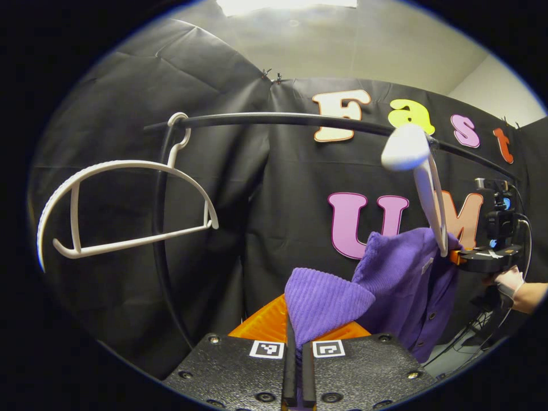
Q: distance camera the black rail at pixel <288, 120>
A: About 7.7 in
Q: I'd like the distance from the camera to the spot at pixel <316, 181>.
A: About 26.1 in
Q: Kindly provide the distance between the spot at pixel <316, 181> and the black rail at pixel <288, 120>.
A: About 19.3 in
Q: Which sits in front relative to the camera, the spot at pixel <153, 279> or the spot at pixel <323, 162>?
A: The spot at pixel <153, 279>
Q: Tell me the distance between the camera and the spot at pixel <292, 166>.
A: About 27.8 in
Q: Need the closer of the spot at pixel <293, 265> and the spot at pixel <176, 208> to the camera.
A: The spot at pixel <176, 208>
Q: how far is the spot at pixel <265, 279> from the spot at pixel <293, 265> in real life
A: About 5.5 in
